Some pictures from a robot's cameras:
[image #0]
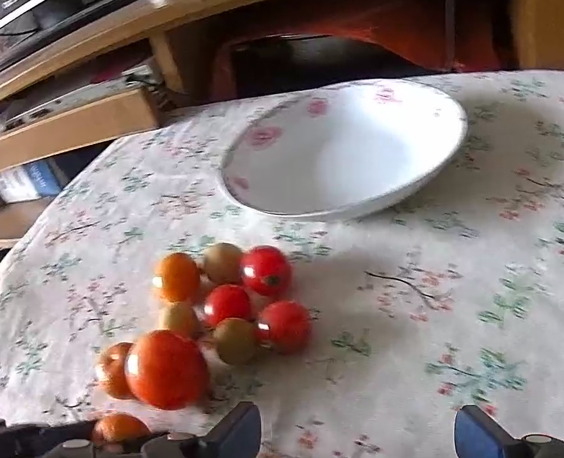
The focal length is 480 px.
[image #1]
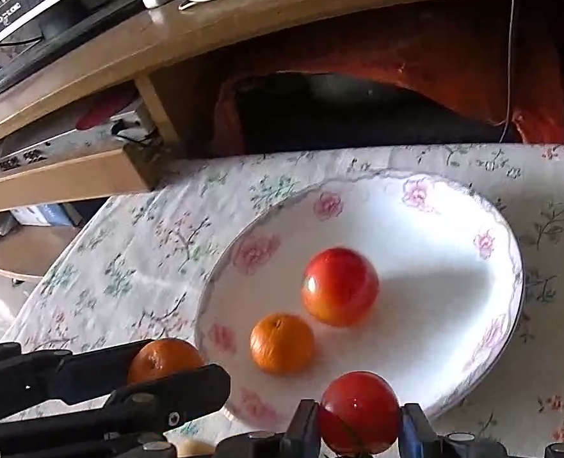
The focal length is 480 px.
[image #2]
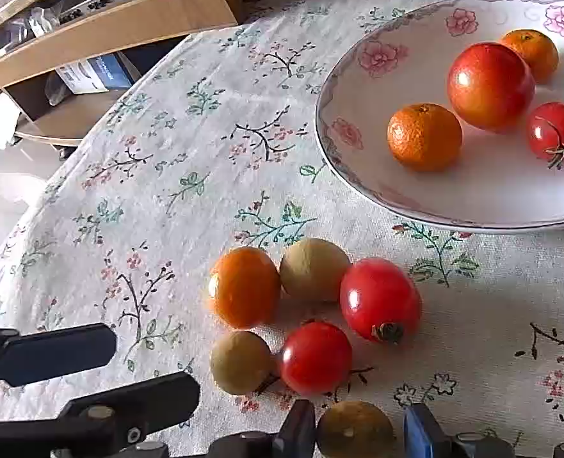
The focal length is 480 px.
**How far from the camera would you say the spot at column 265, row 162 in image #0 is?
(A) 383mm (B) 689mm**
A

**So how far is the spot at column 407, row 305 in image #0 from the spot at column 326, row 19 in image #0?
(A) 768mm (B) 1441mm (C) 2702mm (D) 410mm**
D

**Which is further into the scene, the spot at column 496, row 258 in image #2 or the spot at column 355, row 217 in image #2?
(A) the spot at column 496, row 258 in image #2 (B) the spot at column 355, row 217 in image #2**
B

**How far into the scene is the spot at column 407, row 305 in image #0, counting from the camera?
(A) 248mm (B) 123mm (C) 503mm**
A

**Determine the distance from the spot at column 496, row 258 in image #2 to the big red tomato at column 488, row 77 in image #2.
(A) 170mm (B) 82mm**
B

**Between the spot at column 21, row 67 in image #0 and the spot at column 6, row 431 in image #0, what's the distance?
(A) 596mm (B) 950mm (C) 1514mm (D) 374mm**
A

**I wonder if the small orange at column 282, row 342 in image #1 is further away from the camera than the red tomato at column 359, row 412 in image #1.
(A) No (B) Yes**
B

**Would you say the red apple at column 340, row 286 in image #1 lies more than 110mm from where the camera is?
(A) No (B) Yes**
B

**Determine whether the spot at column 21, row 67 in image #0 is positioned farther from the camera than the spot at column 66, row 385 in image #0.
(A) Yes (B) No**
A

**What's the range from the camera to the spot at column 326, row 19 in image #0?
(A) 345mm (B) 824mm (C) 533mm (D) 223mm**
C

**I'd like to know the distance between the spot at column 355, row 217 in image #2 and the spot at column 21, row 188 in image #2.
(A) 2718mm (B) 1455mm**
B

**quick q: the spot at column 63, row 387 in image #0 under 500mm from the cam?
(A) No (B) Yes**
B

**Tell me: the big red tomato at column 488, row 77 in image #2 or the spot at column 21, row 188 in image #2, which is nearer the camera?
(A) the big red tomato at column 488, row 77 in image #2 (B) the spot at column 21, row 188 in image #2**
A

